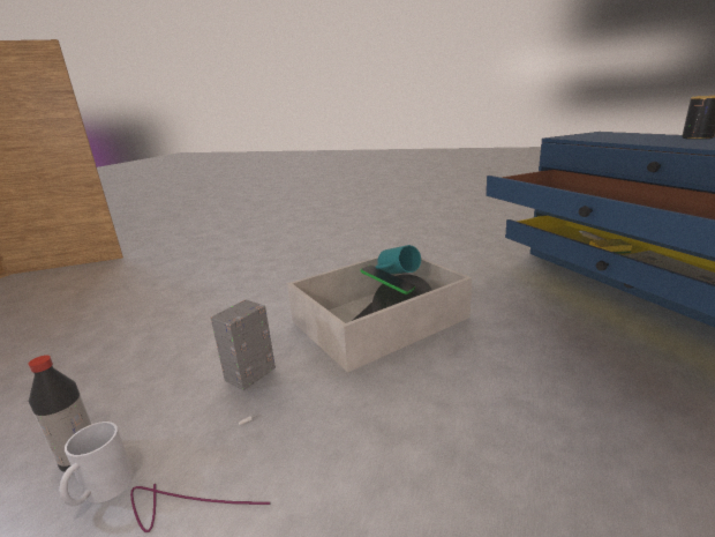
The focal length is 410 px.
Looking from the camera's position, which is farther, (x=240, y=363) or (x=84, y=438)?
(x=240, y=363)

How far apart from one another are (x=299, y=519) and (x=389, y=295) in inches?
25.58

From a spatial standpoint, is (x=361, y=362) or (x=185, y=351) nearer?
(x=361, y=362)

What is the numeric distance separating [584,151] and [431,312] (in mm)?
708

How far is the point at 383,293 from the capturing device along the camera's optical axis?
1.162 m

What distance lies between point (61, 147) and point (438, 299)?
1548 mm

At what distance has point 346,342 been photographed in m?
0.906

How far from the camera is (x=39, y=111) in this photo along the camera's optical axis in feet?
4.986

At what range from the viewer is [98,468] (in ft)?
2.100

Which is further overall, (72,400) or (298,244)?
(298,244)

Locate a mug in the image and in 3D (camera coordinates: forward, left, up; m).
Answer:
(98, 465), at (0.639, 0.403, -0.307)

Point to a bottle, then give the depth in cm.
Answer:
[57,407], 67.7 cm

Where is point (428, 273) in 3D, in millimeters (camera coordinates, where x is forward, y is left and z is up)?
(1216, -212, -14)

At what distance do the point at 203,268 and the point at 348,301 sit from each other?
27.13 inches

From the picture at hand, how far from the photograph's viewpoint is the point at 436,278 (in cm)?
119.1

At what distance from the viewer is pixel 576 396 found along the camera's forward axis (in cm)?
81.4

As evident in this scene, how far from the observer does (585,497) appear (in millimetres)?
614

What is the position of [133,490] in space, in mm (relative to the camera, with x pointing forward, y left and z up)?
(675, 369, -364)

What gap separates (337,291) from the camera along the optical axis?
3.984 ft
